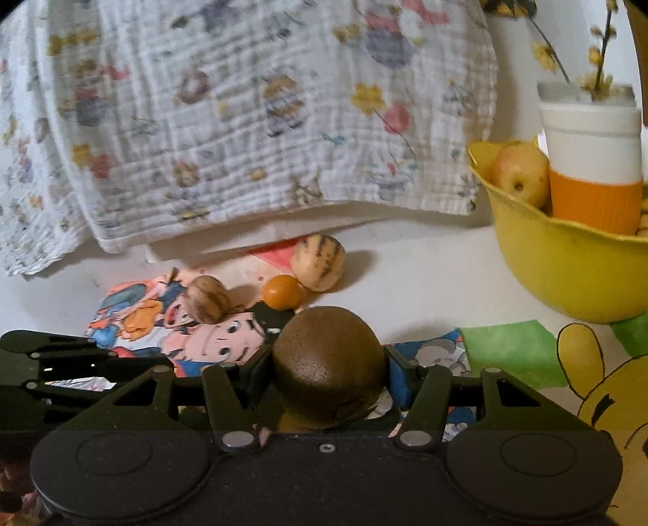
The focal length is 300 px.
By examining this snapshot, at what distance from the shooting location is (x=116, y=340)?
315 mm

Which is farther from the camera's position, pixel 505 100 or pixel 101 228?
pixel 101 228

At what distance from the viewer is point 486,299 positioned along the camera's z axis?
8.86 inches

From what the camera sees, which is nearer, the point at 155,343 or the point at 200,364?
the point at 200,364

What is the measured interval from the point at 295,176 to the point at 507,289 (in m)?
0.217

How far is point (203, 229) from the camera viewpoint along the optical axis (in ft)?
1.008

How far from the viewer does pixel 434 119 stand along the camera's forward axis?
223mm

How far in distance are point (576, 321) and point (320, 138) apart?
0.869ft

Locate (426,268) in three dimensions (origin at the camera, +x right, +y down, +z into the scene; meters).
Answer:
(0.094, -0.009, 0.277)

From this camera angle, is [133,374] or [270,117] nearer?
[133,374]

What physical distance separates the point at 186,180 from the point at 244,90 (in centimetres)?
11.2

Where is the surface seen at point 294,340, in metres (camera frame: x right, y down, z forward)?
(-0.013, 0.025, 0.121)

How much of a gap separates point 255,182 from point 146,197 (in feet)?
0.411

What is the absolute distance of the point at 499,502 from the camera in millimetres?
34

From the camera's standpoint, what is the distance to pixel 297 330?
0.124 m

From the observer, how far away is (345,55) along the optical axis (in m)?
0.200

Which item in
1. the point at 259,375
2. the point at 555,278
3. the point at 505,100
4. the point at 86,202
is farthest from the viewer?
the point at 86,202

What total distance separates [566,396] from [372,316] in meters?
0.167

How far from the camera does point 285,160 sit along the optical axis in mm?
266

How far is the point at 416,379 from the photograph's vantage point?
0.099m

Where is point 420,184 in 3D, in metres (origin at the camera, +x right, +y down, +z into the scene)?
(0.086, -0.087, 0.261)

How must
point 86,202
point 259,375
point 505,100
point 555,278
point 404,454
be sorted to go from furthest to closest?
1. point 86,202
2. point 505,100
3. point 555,278
4. point 259,375
5. point 404,454

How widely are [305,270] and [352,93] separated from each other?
0.163 meters
